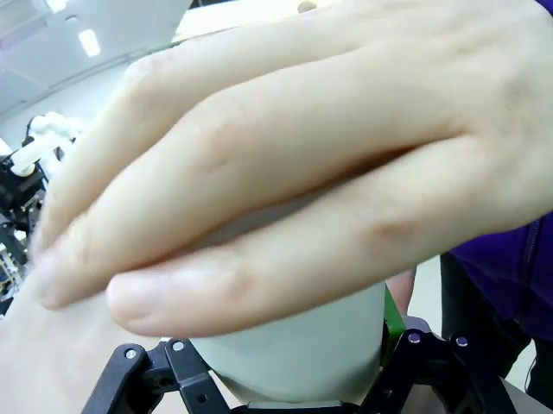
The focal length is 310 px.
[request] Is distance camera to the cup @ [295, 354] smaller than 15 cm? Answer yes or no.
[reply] Yes
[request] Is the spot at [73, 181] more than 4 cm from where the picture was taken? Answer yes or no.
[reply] Yes
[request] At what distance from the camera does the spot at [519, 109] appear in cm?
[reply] 5.0
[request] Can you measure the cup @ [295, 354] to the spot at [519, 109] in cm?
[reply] 8.2
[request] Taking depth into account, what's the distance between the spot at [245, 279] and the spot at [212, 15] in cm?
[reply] 677.6
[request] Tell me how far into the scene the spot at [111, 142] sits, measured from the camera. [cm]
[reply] 6.6
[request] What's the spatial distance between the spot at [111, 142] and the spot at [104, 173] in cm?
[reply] 0.9
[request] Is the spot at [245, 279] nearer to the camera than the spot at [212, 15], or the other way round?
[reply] spot at [245, 279]
